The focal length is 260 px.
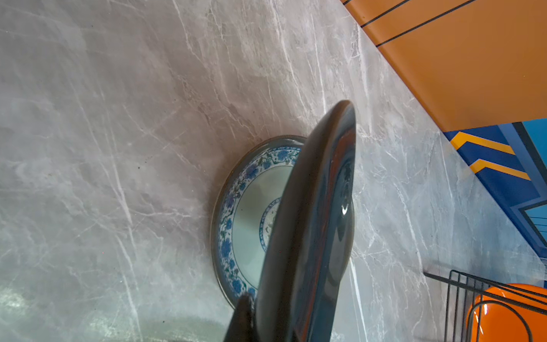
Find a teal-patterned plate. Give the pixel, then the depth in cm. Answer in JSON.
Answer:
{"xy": [249, 223], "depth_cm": 22.0}

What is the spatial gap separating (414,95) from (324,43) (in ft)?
0.68

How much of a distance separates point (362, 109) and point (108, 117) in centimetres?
25.9

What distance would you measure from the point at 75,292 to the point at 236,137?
0.475 ft

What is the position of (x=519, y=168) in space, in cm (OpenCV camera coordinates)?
(41.9, -0.4, 46.3)

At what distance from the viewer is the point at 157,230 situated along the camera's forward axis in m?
0.18

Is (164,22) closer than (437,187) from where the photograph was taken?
Yes

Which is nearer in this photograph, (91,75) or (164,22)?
(91,75)

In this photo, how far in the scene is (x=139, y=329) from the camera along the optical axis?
6.83 inches

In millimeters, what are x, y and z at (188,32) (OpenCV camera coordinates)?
(-66, -101, 194)

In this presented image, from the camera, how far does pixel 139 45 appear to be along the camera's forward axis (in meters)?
0.17

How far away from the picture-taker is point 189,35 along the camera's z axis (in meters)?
0.19

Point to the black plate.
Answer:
(309, 236)

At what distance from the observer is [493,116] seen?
387mm

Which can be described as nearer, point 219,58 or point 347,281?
point 219,58

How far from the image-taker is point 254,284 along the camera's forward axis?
0.22 metres

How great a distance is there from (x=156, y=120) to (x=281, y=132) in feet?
0.36

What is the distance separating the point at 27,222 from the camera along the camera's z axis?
0.14 metres

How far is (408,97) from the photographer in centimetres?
36.3
